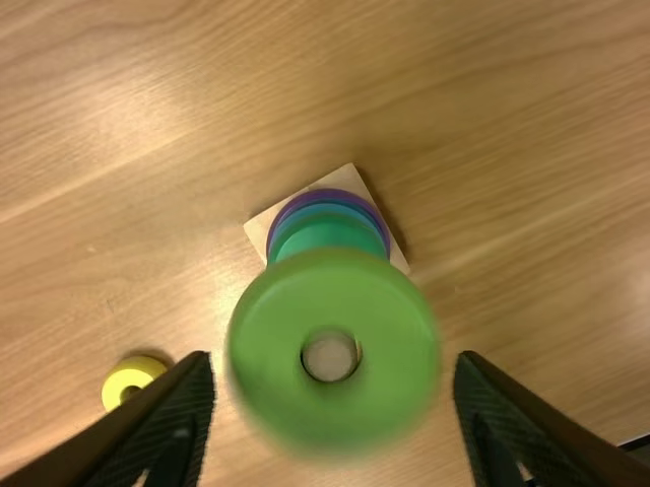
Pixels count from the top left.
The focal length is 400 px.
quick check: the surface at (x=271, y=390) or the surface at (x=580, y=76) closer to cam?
The surface at (x=271, y=390).
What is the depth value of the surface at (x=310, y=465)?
30.7 cm.
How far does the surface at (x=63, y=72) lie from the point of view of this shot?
26.7 cm.
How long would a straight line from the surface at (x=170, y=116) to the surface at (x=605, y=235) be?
32.0 cm.
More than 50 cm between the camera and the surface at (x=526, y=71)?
No.
